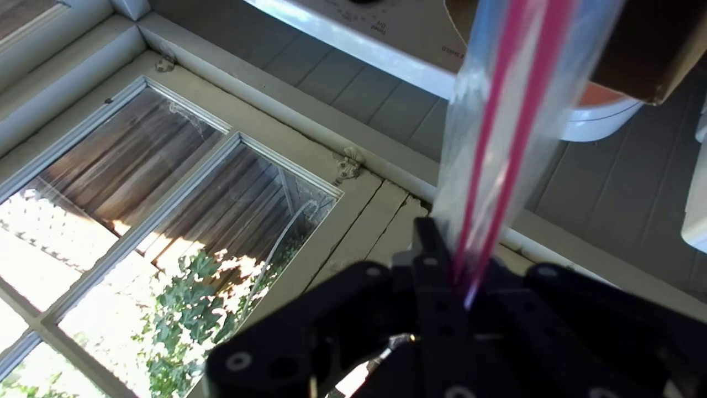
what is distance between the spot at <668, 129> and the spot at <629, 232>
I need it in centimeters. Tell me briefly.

About 25.4 cm, straight-line.

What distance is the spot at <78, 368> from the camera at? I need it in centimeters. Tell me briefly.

Close to 55.9 cm.

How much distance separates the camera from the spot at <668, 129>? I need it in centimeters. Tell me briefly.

Depth: 75.3 cm.

